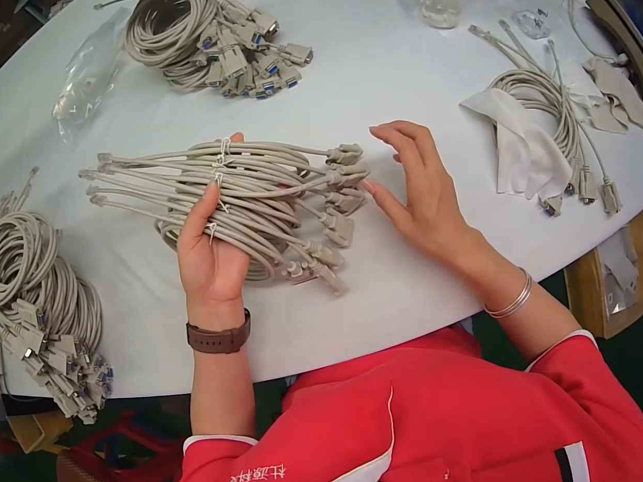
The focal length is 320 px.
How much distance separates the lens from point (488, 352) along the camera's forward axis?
481mm

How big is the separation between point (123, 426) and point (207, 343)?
1.026 metres

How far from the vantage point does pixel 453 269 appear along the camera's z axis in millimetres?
313

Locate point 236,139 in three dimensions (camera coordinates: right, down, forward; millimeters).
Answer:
(-79, -96, 285)

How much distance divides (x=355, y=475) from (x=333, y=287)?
211 mm

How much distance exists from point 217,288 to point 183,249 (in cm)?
4.9

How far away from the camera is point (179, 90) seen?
44.2 cm

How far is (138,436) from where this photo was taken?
83.0 cm

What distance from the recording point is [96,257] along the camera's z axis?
42.7cm

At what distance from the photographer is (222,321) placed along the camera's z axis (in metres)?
0.296

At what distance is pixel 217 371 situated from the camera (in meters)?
0.301

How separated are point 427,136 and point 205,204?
0.725 ft

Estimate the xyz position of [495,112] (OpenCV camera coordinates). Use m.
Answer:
(0.232, -0.158, 0.346)

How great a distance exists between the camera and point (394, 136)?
0.289m

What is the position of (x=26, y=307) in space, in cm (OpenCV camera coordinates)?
(-36.2, 9.5, 26.7)

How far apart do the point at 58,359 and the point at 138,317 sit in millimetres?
144

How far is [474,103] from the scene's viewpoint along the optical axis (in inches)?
14.30

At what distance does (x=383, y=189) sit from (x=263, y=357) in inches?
9.67
